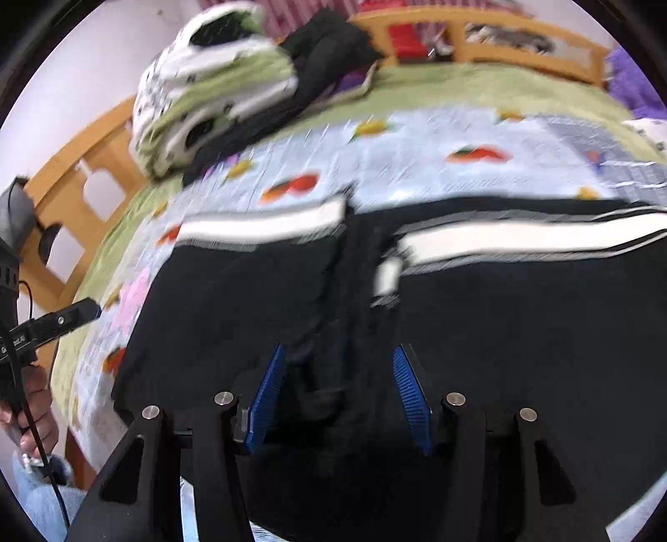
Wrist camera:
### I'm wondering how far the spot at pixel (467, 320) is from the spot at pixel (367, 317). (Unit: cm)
6.6

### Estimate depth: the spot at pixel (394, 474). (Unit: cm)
10.5

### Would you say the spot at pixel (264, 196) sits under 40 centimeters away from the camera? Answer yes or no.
Yes

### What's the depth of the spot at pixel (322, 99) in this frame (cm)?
51.6

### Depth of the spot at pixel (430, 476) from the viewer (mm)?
99

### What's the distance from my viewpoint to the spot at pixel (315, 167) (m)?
0.326

